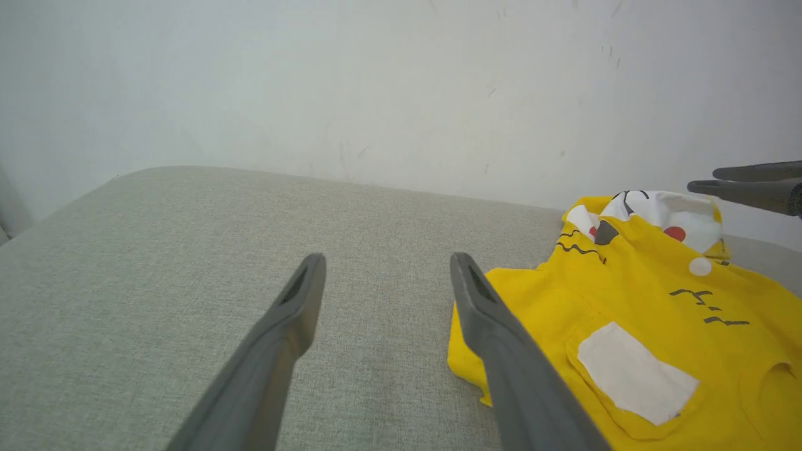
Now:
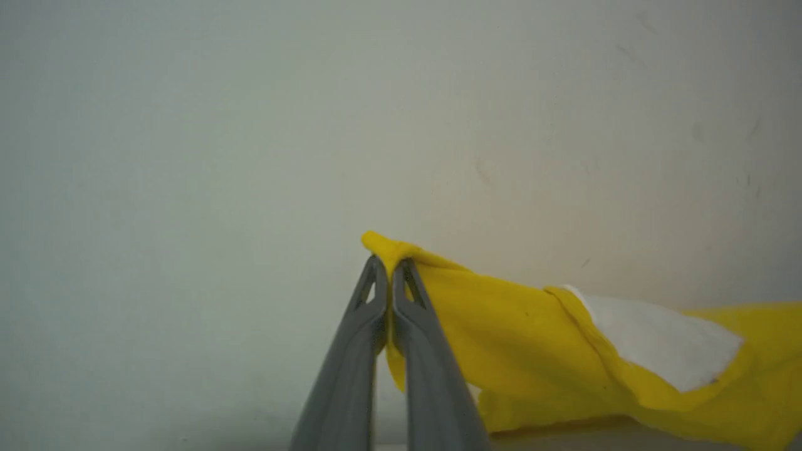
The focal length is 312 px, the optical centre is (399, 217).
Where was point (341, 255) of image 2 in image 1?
[325, 45]
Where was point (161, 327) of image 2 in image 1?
[193, 92]
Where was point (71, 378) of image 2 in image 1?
[117, 133]
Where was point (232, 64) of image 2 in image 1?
out of view
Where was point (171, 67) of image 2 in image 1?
out of view
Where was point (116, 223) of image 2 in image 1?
out of view
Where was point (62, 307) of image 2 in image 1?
[123, 66]
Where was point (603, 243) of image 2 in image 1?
[496, 66]
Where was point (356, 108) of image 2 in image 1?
out of view
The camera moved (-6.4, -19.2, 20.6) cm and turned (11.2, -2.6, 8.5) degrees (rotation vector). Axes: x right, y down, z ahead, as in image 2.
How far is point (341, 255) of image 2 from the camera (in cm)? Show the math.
Same point in image 1: (325, 45)
Lens distortion: small
With the camera's turn undone = (325, 45) rotated by (-11.2, 2.6, -8.5) degrees = (327, 129)
Disparity in y = 129 − 255 = -126 px
Pixels from centre = 129 − 217 = -88 px
Depth = (focal length × move down − pixels from centre × move ahead) / disparity = (312 × (-19.2) − (-88) × 20.6) / (-126) = (-5990.4 − (-1812.8)) / (-126) = -4177.6 / (-126) = 33.2 cm
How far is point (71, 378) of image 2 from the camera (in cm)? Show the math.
Same point in image 1: (117, 133)
Lens distortion: too large to triangulate
Estimated depth ≈ 40.7 cm
